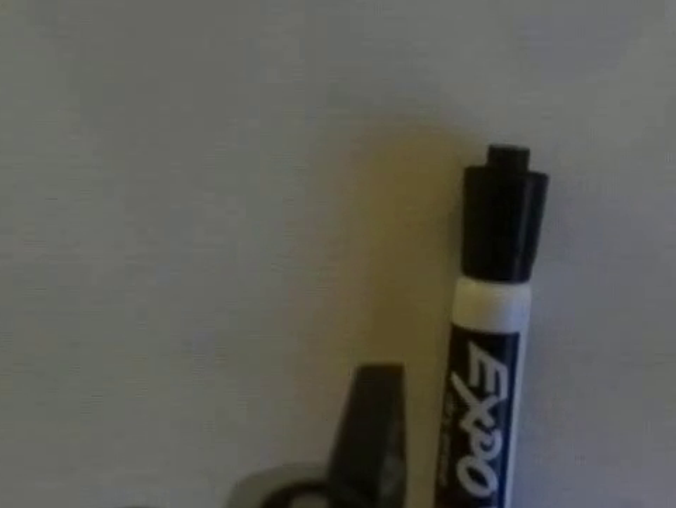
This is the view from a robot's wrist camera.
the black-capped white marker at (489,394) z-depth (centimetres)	22
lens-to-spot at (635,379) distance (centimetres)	23
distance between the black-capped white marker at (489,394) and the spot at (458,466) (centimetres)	2
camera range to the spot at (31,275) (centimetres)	24
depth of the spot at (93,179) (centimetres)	23
